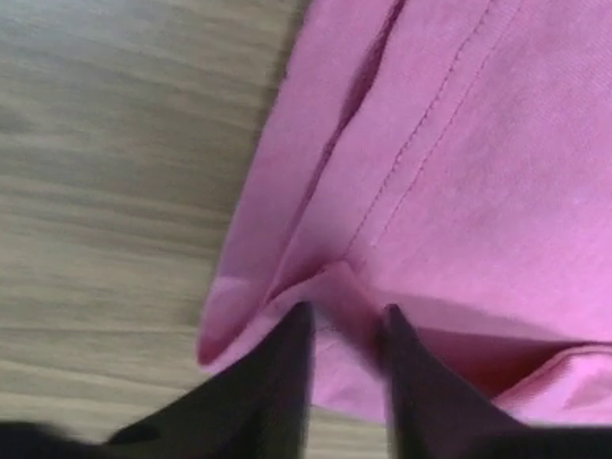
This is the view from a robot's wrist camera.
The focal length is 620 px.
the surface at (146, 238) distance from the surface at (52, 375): 6.2 cm
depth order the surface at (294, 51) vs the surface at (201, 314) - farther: the surface at (201, 314)
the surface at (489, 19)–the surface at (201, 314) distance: 10.4 cm
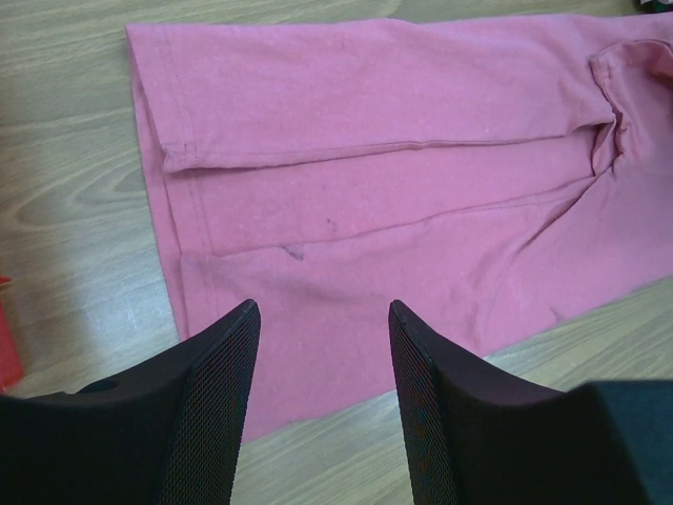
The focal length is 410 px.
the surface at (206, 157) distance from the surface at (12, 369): 16.3 cm
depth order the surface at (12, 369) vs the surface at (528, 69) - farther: the surface at (528, 69)
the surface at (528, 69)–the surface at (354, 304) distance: 25.9 cm
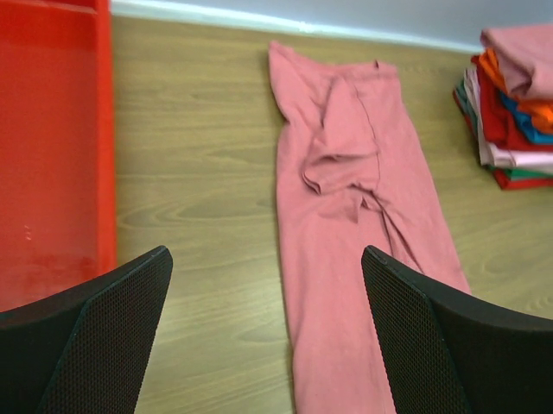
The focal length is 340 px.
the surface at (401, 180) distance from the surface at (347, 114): 12.8 cm
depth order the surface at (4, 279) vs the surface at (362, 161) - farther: the surface at (362, 161)
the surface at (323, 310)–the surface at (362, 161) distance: 22.1 cm
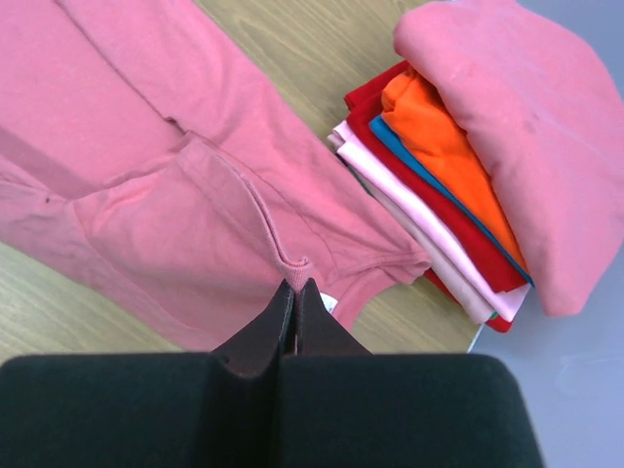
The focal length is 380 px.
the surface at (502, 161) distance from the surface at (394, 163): 9.8 cm
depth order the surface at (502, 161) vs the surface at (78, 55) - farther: the surface at (78, 55)
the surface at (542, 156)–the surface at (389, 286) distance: 19.6 cm
